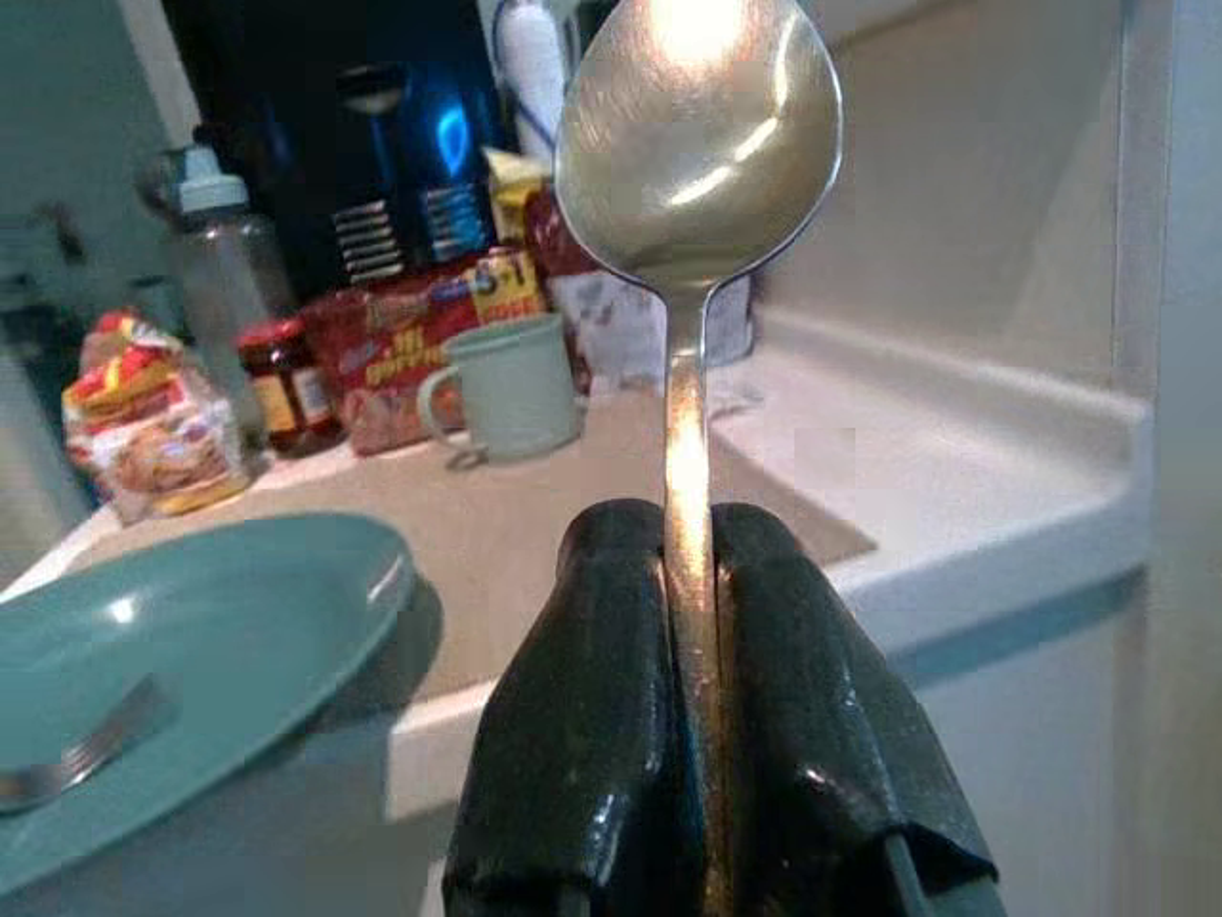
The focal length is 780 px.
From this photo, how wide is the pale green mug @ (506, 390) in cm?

about 9.8 cm

